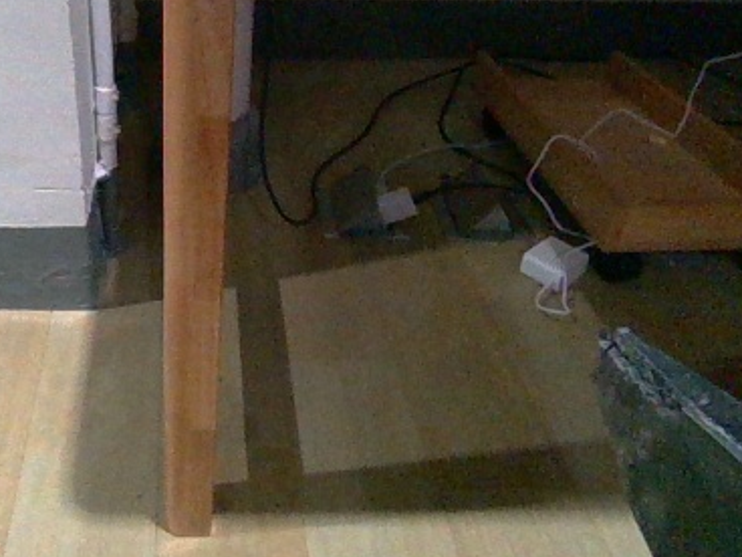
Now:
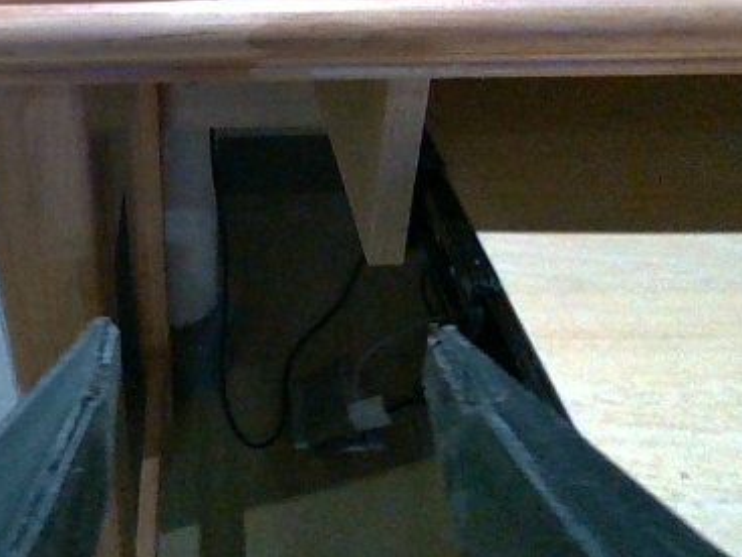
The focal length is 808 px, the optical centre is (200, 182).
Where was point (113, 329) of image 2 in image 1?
on the gripper
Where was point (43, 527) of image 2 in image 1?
on the gripper
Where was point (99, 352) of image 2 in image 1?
on the gripper
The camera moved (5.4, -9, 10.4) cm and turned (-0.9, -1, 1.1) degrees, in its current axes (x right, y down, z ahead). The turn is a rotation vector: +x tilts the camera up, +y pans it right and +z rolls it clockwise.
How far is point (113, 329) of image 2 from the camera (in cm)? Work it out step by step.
Same point in image 1: it moves with the camera, so can't triangulate
Depth ≈ 9.6 cm
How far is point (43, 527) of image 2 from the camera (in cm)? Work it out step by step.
Same point in image 1: it moves with the camera, so can't triangulate
Depth ≈ 6.7 cm
